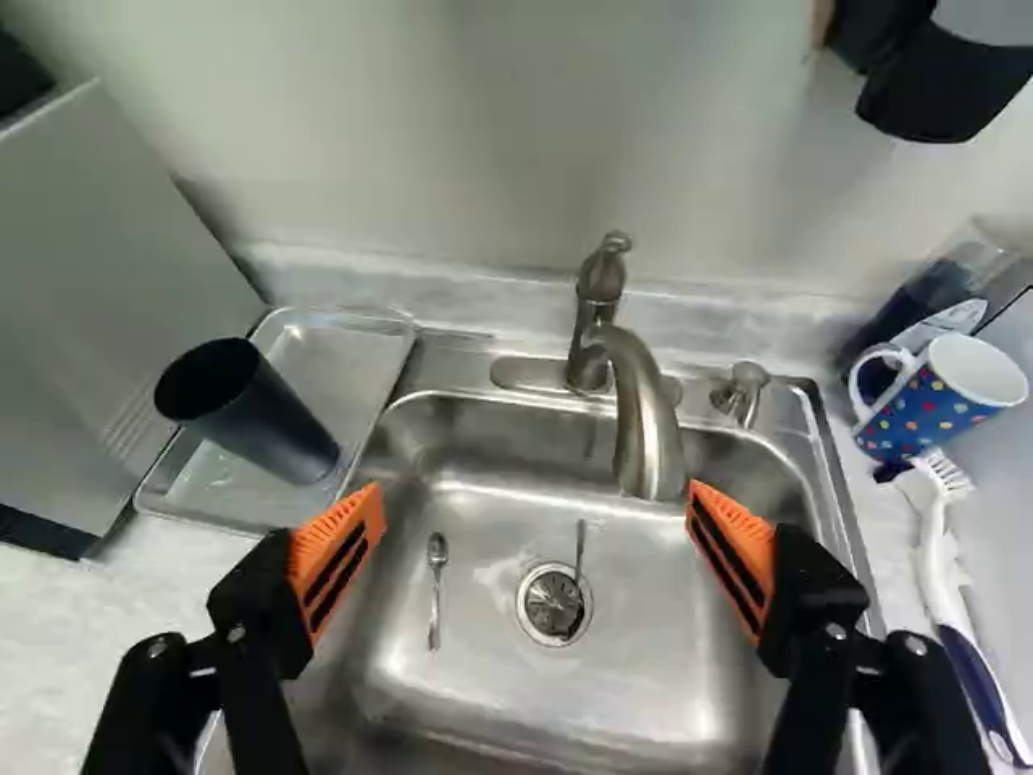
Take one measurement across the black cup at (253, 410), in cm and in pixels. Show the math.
Real size ≈ 8.3 cm
Edges: (232, 450), (274, 371)
Apparent size = sqrt((274 - 232)^2 + (450 - 371)^2) = 89 px
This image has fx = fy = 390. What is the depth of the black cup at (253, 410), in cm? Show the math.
Depth = focal length * real size / apparent size = 390 * 8.3 / 89 = 36.4 cm
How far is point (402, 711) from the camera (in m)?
0.497
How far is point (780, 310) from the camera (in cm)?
47.9
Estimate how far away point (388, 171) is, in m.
0.440
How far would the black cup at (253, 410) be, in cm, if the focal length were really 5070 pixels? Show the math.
Depth = focal length * real size / apparent size = 5070 * 8.3 / 89 = 472.8 cm
